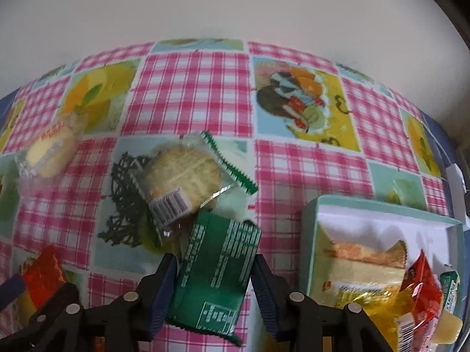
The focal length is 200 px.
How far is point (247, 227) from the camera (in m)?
0.108
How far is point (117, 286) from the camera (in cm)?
13.0
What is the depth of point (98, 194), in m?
0.153
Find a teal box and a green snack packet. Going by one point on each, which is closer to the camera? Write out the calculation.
Teal box: at (309, 223), depth ≈ 11.8 cm
Green snack packet: at (214, 272), depth ≈ 9.8 cm
Depths: 9.8 < 11.8
Closer to the camera: green snack packet
